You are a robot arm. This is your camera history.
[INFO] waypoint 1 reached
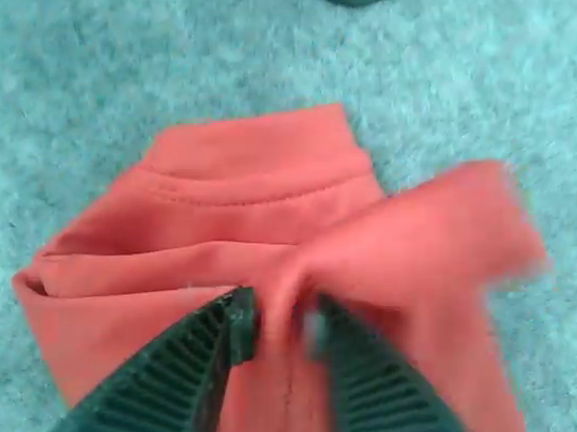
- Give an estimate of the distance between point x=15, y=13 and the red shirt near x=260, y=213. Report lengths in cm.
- ~10.8 cm
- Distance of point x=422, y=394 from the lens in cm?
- ~9.1 cm
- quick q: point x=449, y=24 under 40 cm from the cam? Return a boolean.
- true
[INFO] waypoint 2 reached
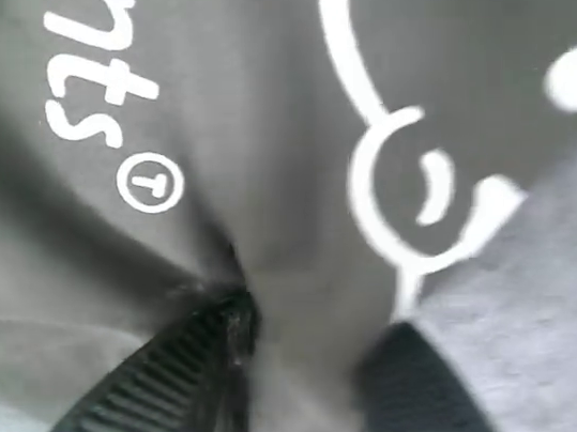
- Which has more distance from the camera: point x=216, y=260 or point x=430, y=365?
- point x=216, y=260
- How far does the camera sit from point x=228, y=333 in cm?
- ~11.4 cm
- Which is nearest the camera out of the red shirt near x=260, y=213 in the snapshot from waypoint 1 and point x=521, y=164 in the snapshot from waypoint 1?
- the red shirt near x=260, y=213 in the snapshot from waypoint 1
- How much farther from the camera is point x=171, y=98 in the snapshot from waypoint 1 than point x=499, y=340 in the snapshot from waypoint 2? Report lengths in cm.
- 5.2 cm
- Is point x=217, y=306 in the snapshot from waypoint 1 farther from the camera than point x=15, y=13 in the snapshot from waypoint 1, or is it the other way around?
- point x=15, y=13 in the snapshot from waypoint 1
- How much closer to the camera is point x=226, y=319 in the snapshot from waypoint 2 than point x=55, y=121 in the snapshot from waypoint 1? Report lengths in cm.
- 5.2 cm
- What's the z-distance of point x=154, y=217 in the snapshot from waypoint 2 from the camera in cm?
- ~11.6 cm
